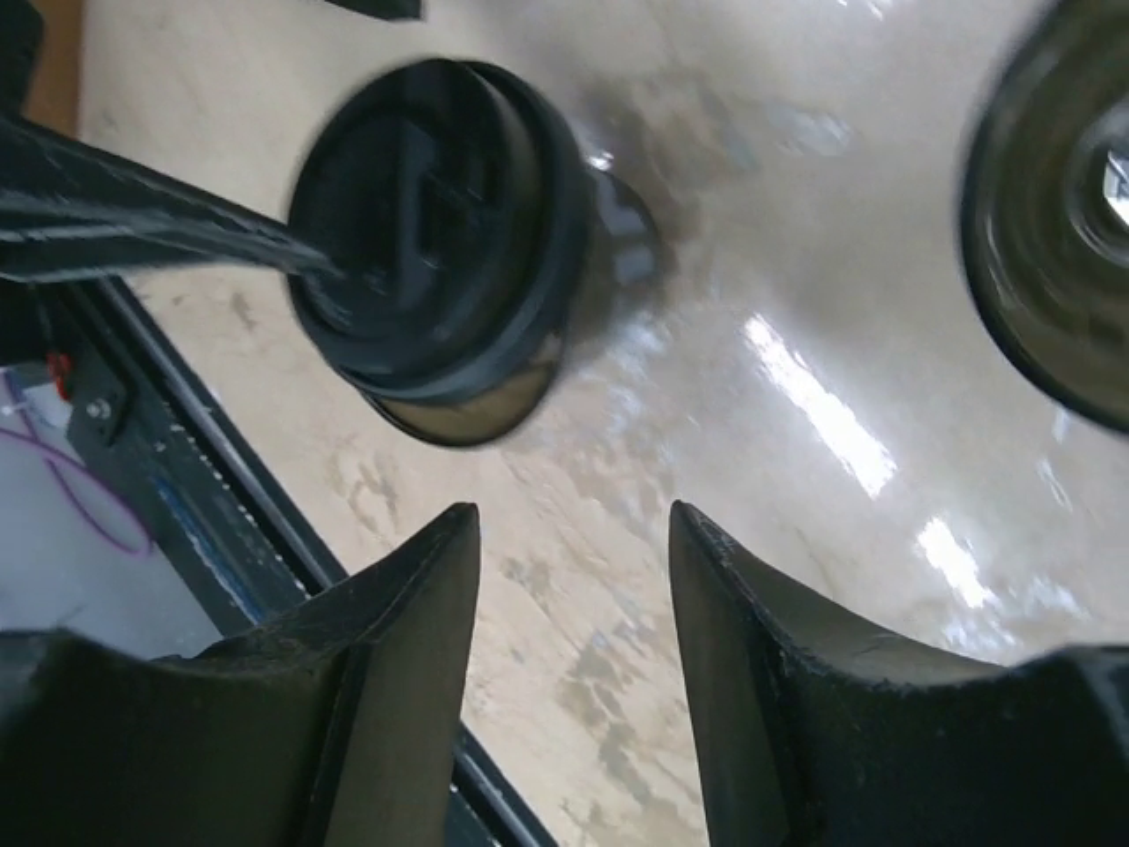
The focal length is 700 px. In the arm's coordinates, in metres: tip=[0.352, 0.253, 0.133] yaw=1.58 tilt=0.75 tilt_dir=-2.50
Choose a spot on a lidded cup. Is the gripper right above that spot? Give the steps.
Lidded cup: pixel (443, 247)
Spot straight below the gripper: (738, 398)
Offset right in the image ≈ -0.038 m
Offset up in the image ≈ 0.055 m
Image right, in the arm's axes = (cos(yaw), sin(yaw)) = (cos(1.58), sin(1.58)) = (-0.009, 1.000)
Image up, in the arm's axes = (-sin(yaw), cos(yaw)) = (-1.000, -0.009)
Move = offset right × image right + offset up × image up = -0.038 × (-0.009, 1.000) + 0.055 × (-1.000, -0.009) = (-0.055, -0.038) m
Target = tip + move = (0.352, 0.253) + (-0.055, -0.038) = (0.297, 0.215) m
Distance to move = √((-0.055)² + (-0.038)²) = 0.067 m
Lined up (within 0.02 m)? 0.067 ≥ 0.02, so no
